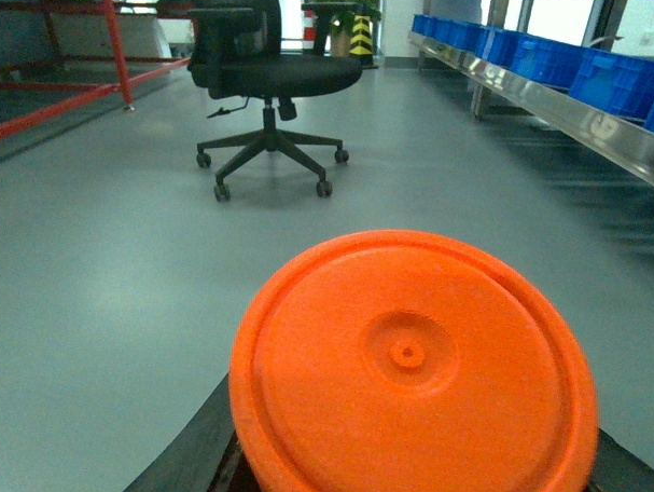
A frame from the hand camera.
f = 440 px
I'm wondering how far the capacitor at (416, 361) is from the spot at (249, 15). Measured point to point, the spot at (249, 15) and the capacitor at (416, 361) are 56.8 in apart.
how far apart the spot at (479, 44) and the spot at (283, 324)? distance from the spot at (479, 44) to the spot at (283, 324) is roughly 100.8 in
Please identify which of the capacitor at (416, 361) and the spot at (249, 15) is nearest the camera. Comparing the capacitor at (416, 361) and the spot at (249, 15), the smaller distance from the camera belongs to the capacitor at (416, 361).
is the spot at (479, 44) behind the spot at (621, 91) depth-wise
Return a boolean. True
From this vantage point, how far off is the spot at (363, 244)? The spot at (363, 244) is at a depth of 2.7 in.
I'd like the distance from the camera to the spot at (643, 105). The estimated depth of the spot at (643, 105) from the camera is 46.9 in.
